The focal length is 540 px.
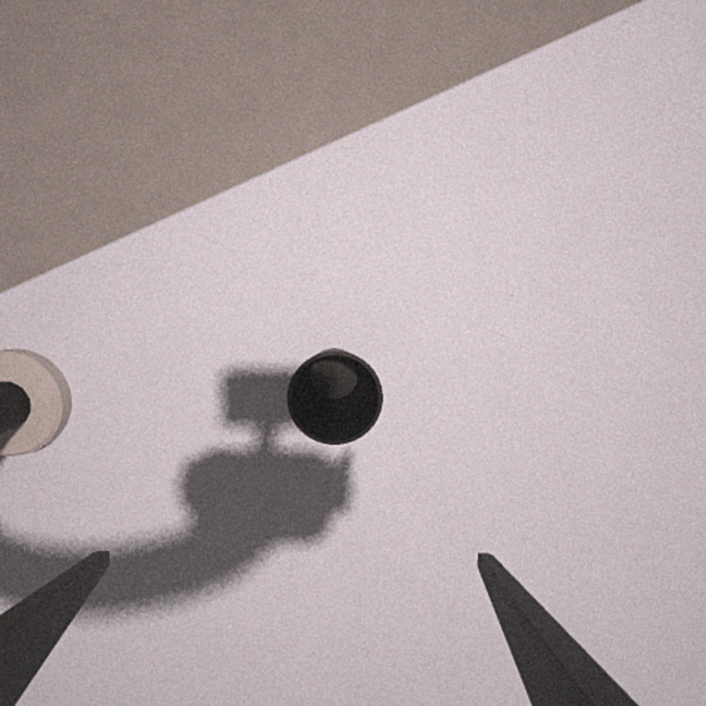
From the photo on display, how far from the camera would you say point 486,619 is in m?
0.51

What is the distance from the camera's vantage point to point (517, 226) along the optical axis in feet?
1.52

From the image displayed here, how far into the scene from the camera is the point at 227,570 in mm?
495

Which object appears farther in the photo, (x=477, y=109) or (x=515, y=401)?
(x=515, y=401)

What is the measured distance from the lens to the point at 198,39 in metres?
1.19

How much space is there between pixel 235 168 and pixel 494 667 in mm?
1095

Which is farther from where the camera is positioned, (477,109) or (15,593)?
(15,593)

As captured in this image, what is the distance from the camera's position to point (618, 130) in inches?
18.01

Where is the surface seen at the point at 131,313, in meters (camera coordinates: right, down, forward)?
(-0.190, -0.034, 0.461)

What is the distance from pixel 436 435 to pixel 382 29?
1.07 meters

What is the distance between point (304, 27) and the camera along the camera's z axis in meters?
1.20

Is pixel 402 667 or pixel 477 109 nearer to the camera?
pixel 477 109

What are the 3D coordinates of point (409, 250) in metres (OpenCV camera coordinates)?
(0.048, -0.089, 0.463)

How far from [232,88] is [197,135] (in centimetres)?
13.0

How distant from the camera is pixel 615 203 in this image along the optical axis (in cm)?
46.6

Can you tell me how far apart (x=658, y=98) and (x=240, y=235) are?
0.37 metres

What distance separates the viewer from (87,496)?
0.48 metres
